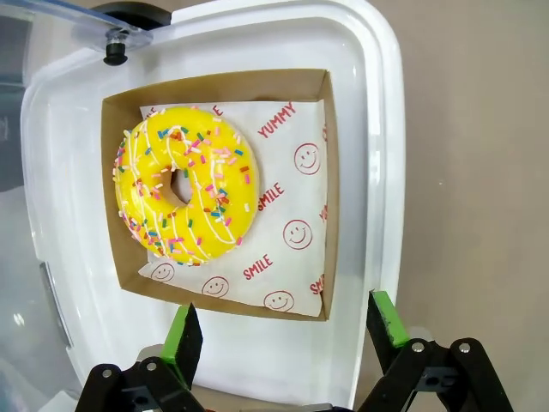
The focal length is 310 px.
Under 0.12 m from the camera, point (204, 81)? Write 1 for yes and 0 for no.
0

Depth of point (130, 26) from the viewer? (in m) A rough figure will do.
0.13 m

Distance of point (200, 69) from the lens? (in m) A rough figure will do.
0.18 m

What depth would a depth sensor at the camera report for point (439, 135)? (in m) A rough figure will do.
0.16 m

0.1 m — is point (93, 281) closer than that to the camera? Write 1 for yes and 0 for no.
0

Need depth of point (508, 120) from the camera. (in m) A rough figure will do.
0.15 m

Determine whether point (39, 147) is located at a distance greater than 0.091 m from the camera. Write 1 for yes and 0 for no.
1

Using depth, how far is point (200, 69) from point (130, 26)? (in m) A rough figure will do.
0.06 m

